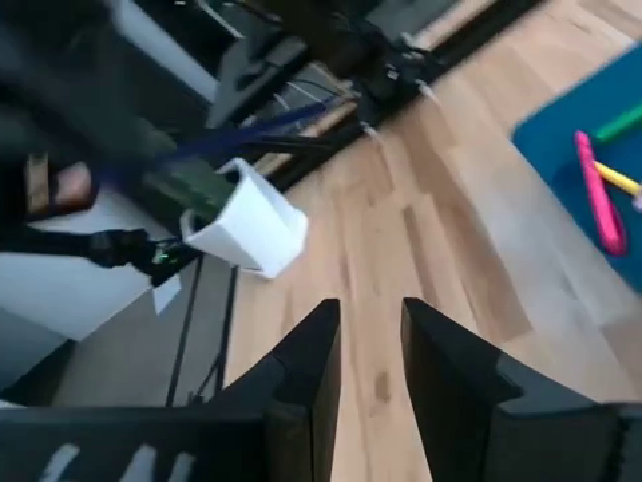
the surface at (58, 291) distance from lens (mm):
3492
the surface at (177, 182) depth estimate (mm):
583
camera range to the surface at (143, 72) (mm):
3211
